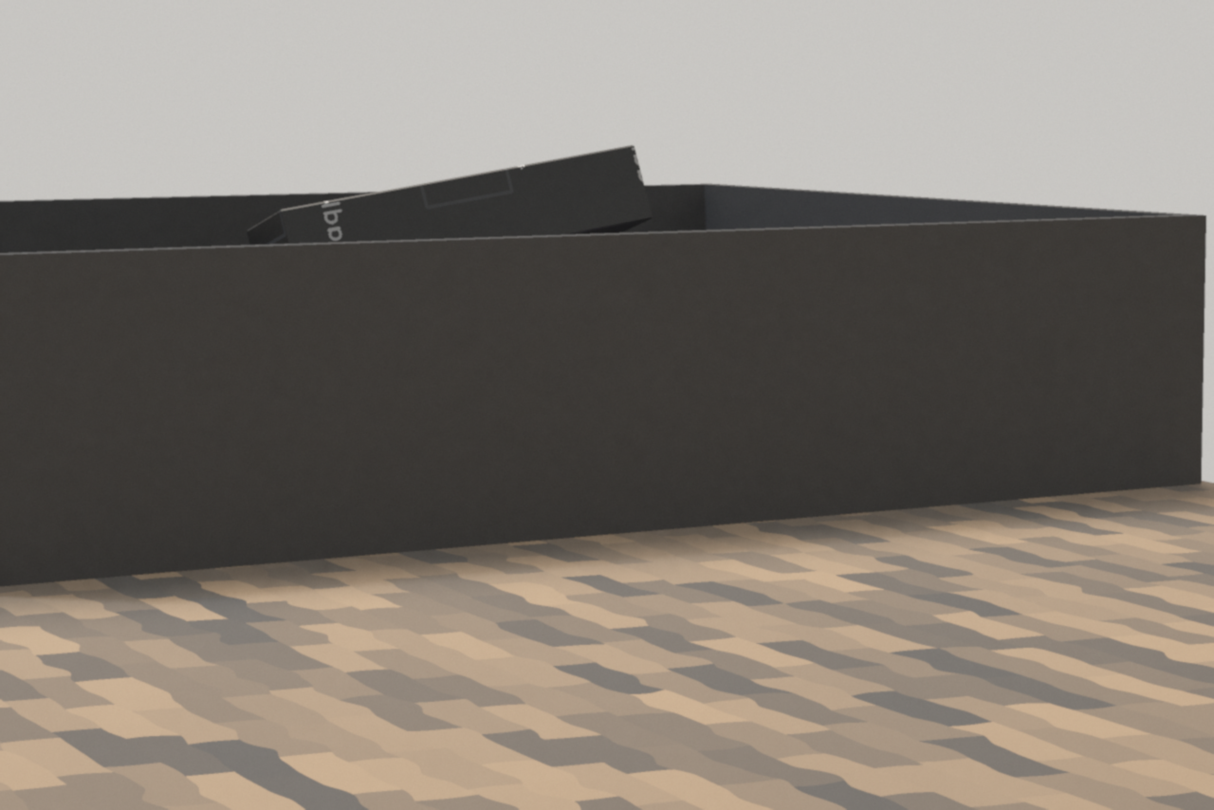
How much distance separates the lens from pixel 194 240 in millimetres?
1721

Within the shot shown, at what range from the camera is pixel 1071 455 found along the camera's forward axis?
1.521 meters

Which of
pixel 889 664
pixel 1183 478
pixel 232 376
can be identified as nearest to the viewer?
pixel 889 664

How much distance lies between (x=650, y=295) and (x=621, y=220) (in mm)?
278

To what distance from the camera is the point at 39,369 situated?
126.4cm

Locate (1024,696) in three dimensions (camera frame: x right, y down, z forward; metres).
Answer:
(0.126, 0.088, 1.054)

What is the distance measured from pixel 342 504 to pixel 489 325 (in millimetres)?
92

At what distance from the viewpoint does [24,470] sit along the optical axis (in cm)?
126.4

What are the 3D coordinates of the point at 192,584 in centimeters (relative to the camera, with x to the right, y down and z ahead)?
(-15.1, 6.5, 126.9)

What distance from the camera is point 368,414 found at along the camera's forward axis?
133.7cm

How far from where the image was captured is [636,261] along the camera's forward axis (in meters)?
1.395

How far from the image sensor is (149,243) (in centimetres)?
170.8

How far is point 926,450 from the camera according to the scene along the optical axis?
147.9 centimetres

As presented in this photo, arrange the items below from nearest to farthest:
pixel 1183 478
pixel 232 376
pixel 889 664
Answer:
pixel 889 664, pixel 232 376, pixel 1183 478

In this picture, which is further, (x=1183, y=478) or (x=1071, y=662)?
(x=1183, y=478)

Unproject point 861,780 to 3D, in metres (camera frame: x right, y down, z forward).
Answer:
(0.068, 0.100, 0.935)

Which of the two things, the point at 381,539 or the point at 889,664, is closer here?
the point at 889,664

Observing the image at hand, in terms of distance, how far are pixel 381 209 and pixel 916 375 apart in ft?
0.943

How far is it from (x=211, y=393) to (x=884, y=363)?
310 mm

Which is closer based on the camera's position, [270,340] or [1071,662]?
[1071,662]

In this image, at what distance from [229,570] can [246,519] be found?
22 mm

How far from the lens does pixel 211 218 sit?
172.5 centimetres

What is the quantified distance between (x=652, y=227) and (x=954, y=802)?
0.977 meters
